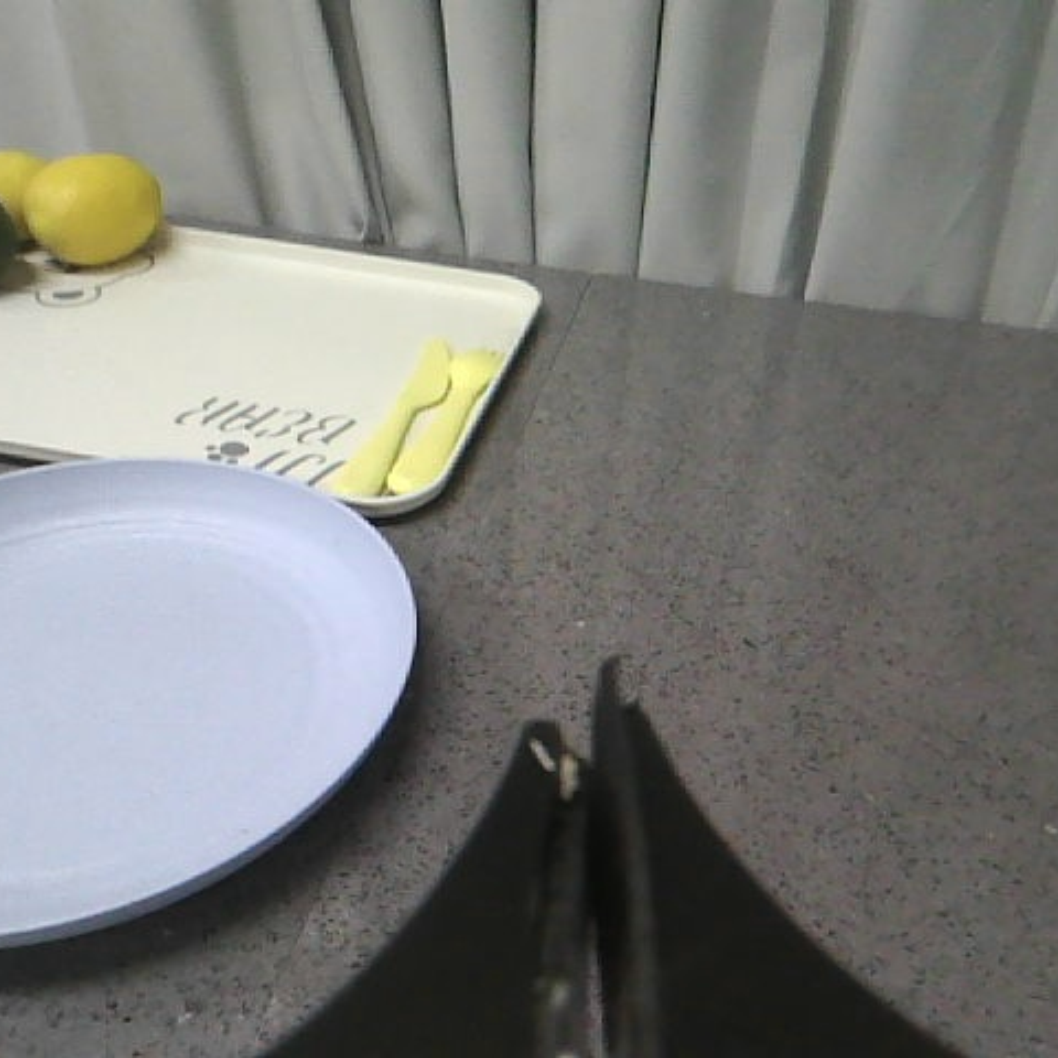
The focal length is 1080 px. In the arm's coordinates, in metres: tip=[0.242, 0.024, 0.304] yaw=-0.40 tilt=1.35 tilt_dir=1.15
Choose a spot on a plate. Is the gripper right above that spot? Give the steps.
Plate: pixel (91, 686)
Where the gripper would land: below the image
Error right in the image: about -0.165 m
Error up in the image: about 0.208 m
Image right, in the arm's axes = (cos(yaw), sin(yaw)) = (cos(-0.40), sin(-0.40)) = (0.921, -0.389)
Image up, in the arm's axes = (-sin(yaw), cos(yaw)) = (0.389, 0.921)
Move = error right * image right + error up * image up = -0.165 * (0.921, -0.389) + 0.208 * (0.389, 0.921) = (-0.071, 0.256) m
Target = tip + move = (0.242, 0.024) + (-0.071, 0.256) = (0.171, 0.280) m
Length of the move = sqrt((-0.071)^2 + 0.256^2) = 0.266 m
Lined up (within 0.02 m)? 0.266 >= 0.02, so no
